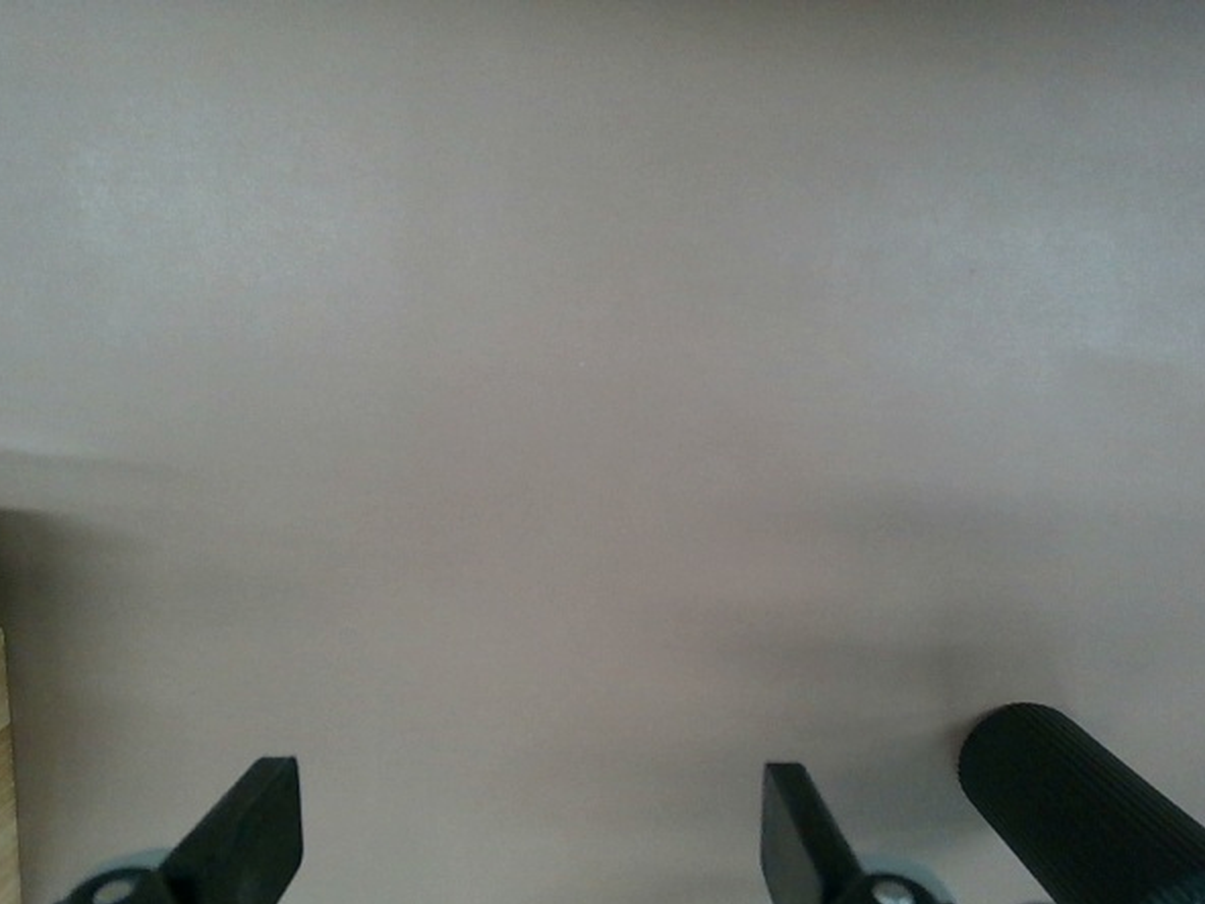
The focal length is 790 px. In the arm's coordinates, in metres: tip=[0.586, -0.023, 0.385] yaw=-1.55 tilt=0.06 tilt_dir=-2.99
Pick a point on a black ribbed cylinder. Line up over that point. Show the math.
Black ribbed cylinder: pixel (1087, 813)
Going straight down, the gripper lands at: (565, 482)
Gap right in the picture: about 0.309 m
Gap up in the picture: about -0.186 m
Picture right, in the arm's axes = (cos(yaw), sin(yaw)) = (cos(-1.55), sin(-1.55)) = (0.021, -1.000)
Picture up, in the arm's axes = (-sin(yaw), cos(yaw)) = (1.000, 0.021)
Move = gap right * picture right + gap up * picture up = 0.309 * (0.021, -1.000) + (-0.186) * (1.000, 0.021) = (-0.180, -0.313) m
New position = tip + move = (0.586, -0.023) + (-0.180, -0.313) = (0.406, -0.336) m
Distance to move = sqrt((-0.180)^2 + (-0.313)^2) = 0.361 m
Lined up already (within 0.02 m)? 0.361 >= 0.02, so no
